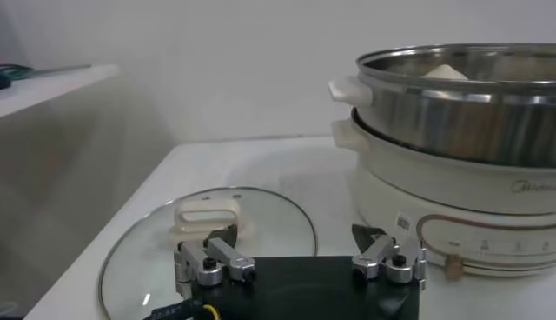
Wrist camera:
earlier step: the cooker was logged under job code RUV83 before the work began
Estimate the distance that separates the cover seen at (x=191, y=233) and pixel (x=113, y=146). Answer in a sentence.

They're about 517 mm apart.

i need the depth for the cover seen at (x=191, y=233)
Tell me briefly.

Roughly 381 mm from the viewpoint.

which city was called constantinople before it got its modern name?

it was istanbul, in what is now turkey.

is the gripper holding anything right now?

nothing that i can see

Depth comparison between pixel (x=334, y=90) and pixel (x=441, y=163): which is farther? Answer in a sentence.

Pixel (x=334, y=90), it's more distant.

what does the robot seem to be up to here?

it looks like it's working with an electric cooker and its glass lid, maybe about to pick up the lid or having just set it down.

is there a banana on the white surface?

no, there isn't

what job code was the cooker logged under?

RUV83

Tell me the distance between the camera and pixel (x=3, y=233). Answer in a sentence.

The depth is 900 mm.

